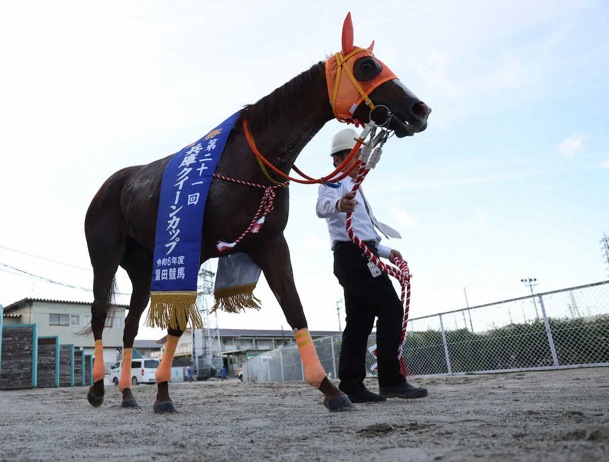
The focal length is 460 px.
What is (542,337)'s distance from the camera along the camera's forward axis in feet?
25.3

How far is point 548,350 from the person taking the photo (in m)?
7.63

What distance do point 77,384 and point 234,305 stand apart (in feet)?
66.0

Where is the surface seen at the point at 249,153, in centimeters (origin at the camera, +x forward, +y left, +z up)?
(296, 35, 50)

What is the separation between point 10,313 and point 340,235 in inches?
1588

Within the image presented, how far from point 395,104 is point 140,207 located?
194 cm

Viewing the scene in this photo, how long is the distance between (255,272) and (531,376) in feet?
14.6

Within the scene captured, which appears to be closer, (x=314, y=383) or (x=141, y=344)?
(x=314, y=383)

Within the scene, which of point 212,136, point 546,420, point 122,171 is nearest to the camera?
point 546,420

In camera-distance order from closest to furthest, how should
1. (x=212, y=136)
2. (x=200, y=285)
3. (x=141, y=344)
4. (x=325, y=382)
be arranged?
1. (x=325, y=382)
2. (x=212, y=136)
3. (x=200, y=285)
4. (x=141, y=344)

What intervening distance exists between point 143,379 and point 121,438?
28.3 metres

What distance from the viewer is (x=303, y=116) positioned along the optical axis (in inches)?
115

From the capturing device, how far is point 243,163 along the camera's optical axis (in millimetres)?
2936

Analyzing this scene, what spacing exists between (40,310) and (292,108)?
37966mm

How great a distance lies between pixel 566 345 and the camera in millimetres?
7465

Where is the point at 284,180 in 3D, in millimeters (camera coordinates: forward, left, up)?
(2926, 124, 317)

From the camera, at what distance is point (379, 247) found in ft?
12.3

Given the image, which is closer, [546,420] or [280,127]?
[546,420]

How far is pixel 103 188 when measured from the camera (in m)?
4.15

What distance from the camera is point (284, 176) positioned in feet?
9.40

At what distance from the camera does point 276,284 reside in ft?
9.71

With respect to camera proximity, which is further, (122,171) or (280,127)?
(122,171)

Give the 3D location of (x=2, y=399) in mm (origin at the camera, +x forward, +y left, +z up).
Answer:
(6285, 4115, -2291)
